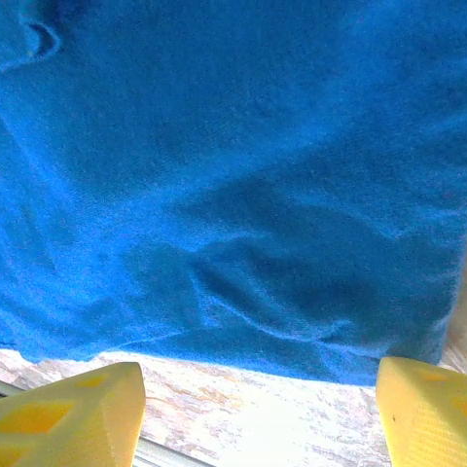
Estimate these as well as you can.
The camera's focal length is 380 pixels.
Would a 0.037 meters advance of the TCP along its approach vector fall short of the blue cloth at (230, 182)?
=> no
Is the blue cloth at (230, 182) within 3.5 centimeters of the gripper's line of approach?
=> no
